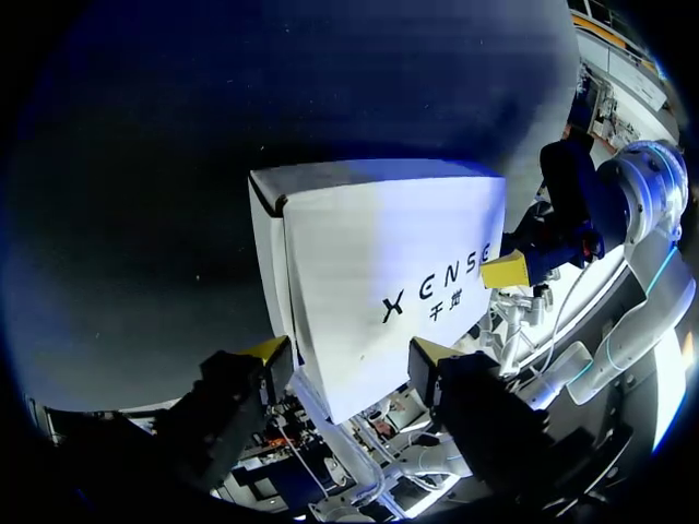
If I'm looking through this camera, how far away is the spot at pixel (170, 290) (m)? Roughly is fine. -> 0.10 metres, roughly.
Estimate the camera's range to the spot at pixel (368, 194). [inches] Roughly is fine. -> It's 3 inches away.
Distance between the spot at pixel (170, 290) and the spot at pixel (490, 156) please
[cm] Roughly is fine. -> Just about 31 centimetres.
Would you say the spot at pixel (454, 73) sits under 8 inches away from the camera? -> yes
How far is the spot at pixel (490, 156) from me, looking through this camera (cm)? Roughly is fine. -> I'd estimate 20 centimetres.
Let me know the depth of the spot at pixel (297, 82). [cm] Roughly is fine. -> Somewhere near 8 centimetres.
